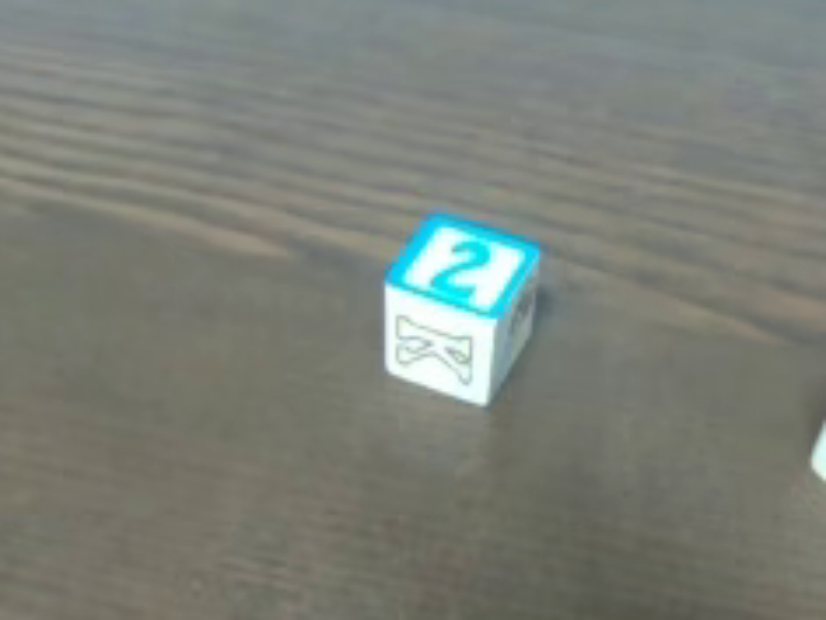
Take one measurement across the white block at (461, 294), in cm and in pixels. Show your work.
Physical size ~ 4.1 cm
Endpoints: (429, 387), (485, 229)
Size in the image = sqrt((485 - 429)**2 + (387 - 229)**2) = 168 px
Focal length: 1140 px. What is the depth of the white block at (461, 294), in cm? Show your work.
Distance from the camera = focal length * physical size / size in the image = 1140 * 4.1 / 168 = 27.8 cm
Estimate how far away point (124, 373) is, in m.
0.281
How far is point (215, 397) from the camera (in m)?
0.279
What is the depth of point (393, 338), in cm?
27.6
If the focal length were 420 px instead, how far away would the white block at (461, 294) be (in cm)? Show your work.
Distance from the camera = focal length * physical size / size in the image = 420 * 4.1 / 168 = 10.2 cm
